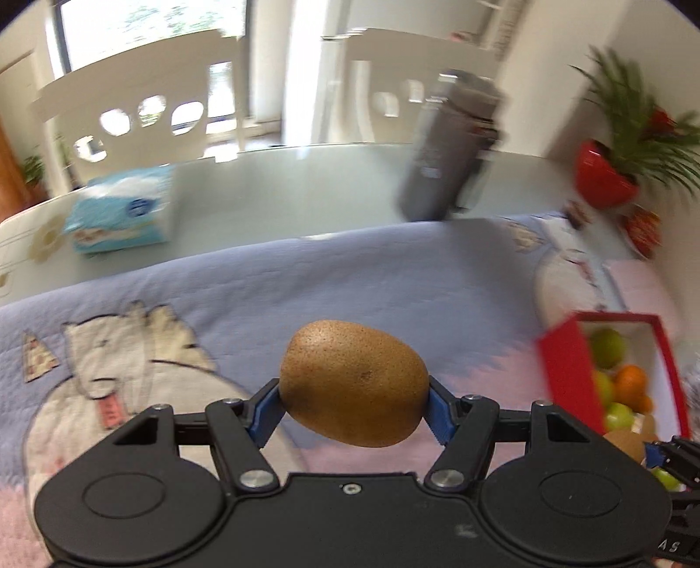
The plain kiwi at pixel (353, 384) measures 6 cm across.
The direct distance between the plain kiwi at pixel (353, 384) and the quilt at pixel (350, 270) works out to 20 cm.
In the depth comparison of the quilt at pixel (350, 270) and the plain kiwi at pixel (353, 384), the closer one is the plain kiwi.
